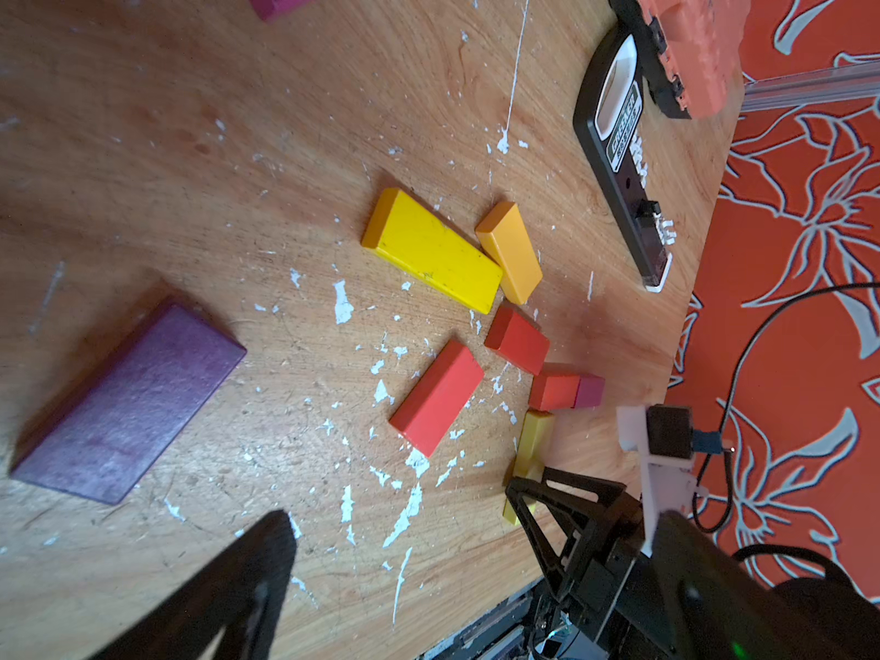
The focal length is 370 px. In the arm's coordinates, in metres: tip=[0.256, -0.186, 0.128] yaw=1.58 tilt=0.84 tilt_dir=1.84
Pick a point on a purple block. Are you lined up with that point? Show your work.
Purple block: pixel (115, 424)
Going straight down, the gripper lands at: (291, 391)
Error right in the picture ≈ -0.057 m
Error up in the picture ≈ 0.014 m (measured in the arm's xy plane; from this camera angle, the point appears below the landing spot)
Picture right, in the arm's axes = (cos(yaw), sin(yaw)) = (cos(1.58), sin(1.58)) = (-0.009, 1.000)
Picture up, in the arm's axes = (-sin(yaw), cos(yaw)) = (-1.000, -0.009)
Move = error right · picture right + error up · picture up = -0.057 · (-0.009, 1.000) + 0.014 · (-1.000, -0.009) = (-0.013, -0.057) m
New position = tip + move = (0.256, -0.186) + (-0.013, -0.057) = (0.243, -0.243) m
Distance to move = √((-0.013)² + (-0.057)²) = 0.058 m
Lined up (within 0.02 m)? 0.058 ≥ 0.02, so no
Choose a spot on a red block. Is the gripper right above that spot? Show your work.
Red block: pixel (434, 404)
Going straight down, the gripper lands at: (291, 391)
Error right in the picture ≈ 0.072 m
Error up in the picture ≈ -0.029 m
Picture right, in the arm's axes = (cos(yaw), sin(yaw)) = (cos(1.58), sin(1.58)) = (-0.009, 1.000)
Picture up, in the arm's axes = (-sin(yaw), cos(yaw)) = (-1.000, -0.009)
Move = error right · picture right + error up · picture up = 0.072 · (-0.009, 1.000) + (-0.029) · (-1.000, -0.009) = (0.028, 0.072) m
New position = tip + move = (0.256, -0.186) + (0.028, 0.072) = (0.284, -0.114) m
Distance to move = √(0.028² + 0.072²) = 0.077 m
Lined up (within 0.02 m)? 0.077 ≥ 0.02, so no
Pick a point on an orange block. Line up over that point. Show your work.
Orange block: pixel (555, 386)
Going straight down, the gripper lands at: (291, 391)
Error right in the picture ≈ 0.204 m
Error up in the picture ≈ -0.064 m
Picture right, in the arm's axes = (cos(yaw), sin(yaw)) = (cos(1.58), sin(1.58)) = (-0.009, 1.000)
Picture up, in the arm's axes = (-sin(yaw), cos(yaw)) = (-1.000, -0.009)
Move = error right · picture right + error up · picture up = 0.204 · (-0.009, 1.000) + (-0.064) · (-1.000, -0.009) = (0.062, 0.205) m
New position = tip + move = (0.256, -0.186) + (0.062, 0.205) = (0.318, 0.019) m
Distance to move = √(0.062² + 0.205²) = 0.214 m
Already lined up (within 0.02 m)? 0.214 ≥ 0.02, so no
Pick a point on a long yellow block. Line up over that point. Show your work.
Long yellow block: pixel (408, 237)
Going straight down, the gripper lands at: (291, 391)
Error right in the picture ≈ 0.058 m
Error up in the picture ≈ 0.061 m
Picture right, in the arm's axes = (cos(yaw), sin(yaw)) = (cos(1.58), sin(1.58)) = (-0.009, 1.000)
Picture up, in the arm's axes = (-sin(yaw), cos(yaw)) = (-1.000, -0.009)
Move = error right · picture right + error up · picture up = 0.058 · (-0.009, 1.000) + 0.061 · (-1.000, -0.009) = (-0.062, 0.057) m
New position = tip + move = (0.256, -0.186) + (-0.062, 0.057) = (0.194, -0.129) m
Distance to move = √((-0.062)² + 0.057²) = 0.084 m
Already lined up (within 0.02 m)? 0.084 ≥ 0.02, so no
